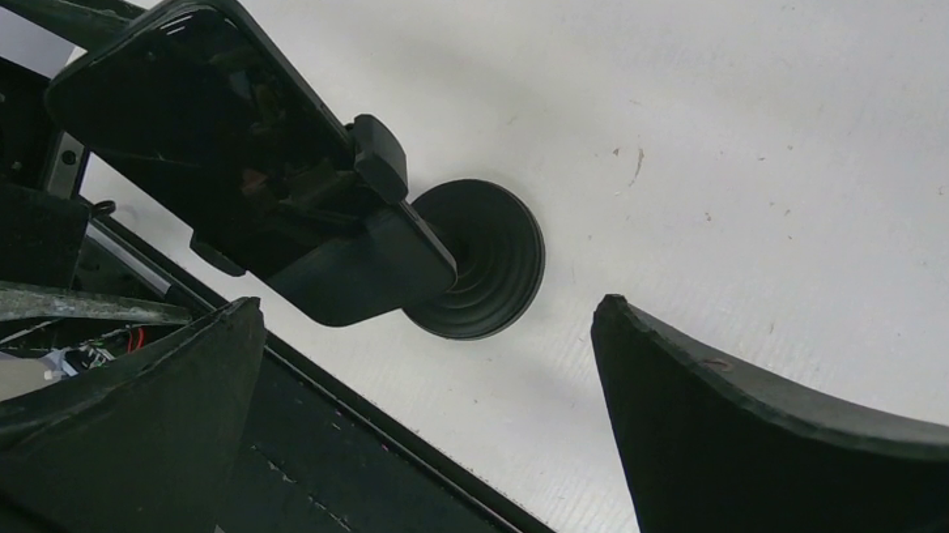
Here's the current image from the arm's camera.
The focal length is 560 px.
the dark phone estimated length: 0.133 m
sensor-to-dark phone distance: 0.167 m
